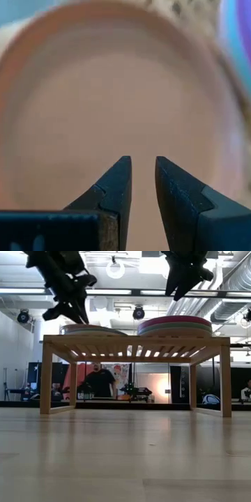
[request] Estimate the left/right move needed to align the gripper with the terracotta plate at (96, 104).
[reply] The lateral shift required before the jaws line up with the terracotta plate at (96, 104) is 0.031 meters to the left.
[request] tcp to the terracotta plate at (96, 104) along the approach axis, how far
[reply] The terracotta plate at (96, 104) lies ahead of the gripper tips, along the gripper axis, by 0.062 meters.
